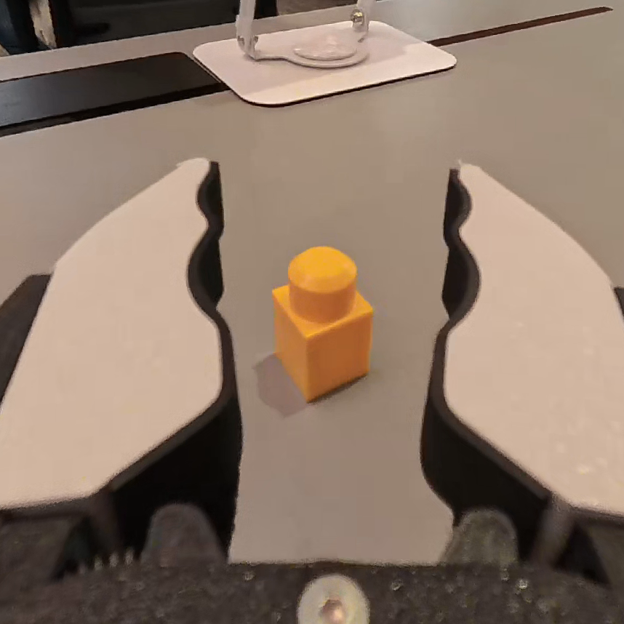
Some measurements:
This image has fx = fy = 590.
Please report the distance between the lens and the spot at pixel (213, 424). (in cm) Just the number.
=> 7.4
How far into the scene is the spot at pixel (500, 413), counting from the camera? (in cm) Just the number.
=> 7.4
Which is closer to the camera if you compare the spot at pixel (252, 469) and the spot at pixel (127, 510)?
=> spot at pixel (127, 510)
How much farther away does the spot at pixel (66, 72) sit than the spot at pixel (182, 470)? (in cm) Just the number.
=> 44.0
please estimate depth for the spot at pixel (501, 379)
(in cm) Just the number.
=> 7.7
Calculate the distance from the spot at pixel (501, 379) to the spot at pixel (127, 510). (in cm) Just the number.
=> 4.7
